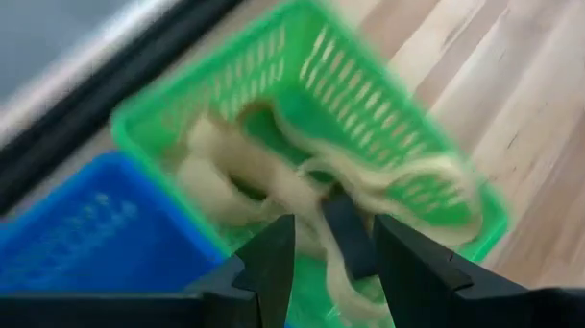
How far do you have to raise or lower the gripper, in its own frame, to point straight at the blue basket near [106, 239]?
down 0.029 meters

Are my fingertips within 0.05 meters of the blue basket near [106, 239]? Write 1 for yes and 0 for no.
0

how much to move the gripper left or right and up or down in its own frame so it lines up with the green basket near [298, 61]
left 0.017 meters, up 0.056 meters

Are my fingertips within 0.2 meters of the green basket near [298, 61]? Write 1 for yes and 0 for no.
1

